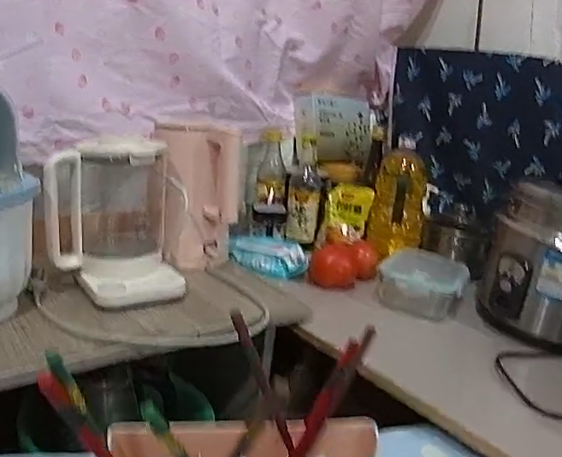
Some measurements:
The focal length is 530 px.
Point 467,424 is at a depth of 22.3 inches.
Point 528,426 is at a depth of 22.6 inches.
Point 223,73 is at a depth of 40.8 inches.
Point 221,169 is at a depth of 32.7 inches.
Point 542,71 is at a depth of 40.0 inches.
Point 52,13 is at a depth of 30.8 inches.
